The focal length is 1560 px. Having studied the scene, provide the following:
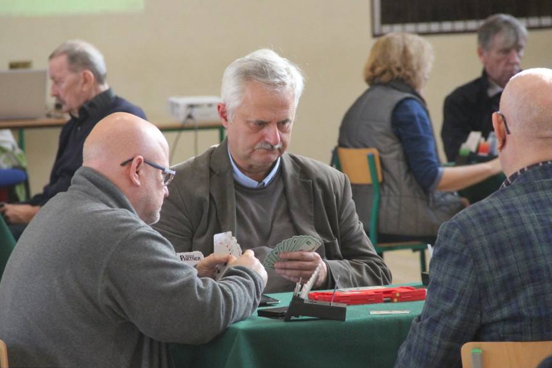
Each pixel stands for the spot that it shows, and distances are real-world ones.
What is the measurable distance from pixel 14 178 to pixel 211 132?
9.53 ft

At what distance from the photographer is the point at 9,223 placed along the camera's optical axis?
7813 millimetres

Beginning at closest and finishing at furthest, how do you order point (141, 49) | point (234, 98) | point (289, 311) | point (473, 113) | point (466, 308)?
point (466, 308)
point (289, 311)
point (234, 98)
point (473, 113)
point (141, 49)

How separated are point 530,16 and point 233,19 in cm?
289

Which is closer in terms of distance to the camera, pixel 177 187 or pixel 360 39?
pixel 177 187

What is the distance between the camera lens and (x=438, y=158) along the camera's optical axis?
25.0ft

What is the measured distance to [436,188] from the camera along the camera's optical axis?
7.62 metres

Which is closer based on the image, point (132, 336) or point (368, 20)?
point (132, 336)

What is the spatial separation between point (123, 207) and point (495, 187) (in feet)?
15.3

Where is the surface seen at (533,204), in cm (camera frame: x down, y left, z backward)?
(4, -51, -307)

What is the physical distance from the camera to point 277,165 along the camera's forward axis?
5043 millimetres

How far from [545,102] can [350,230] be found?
191 cm

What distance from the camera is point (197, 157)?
497 centimetres

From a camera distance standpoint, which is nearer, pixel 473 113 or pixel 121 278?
pixel 121 278

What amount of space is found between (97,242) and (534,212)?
3.03 ft

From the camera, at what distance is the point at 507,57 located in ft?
28.7

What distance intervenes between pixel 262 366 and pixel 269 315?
0.25 meters

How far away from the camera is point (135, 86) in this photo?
1316 cm

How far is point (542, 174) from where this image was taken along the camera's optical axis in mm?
3149

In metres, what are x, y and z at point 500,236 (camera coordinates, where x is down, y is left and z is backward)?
(0.10, -0.43, -2.97)

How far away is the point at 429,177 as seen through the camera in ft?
24.6

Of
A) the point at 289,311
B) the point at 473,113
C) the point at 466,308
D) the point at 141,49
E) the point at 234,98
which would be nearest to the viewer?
the point at 466,308

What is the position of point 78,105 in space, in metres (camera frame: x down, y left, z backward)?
(-0.39, 1.00, -7.88)
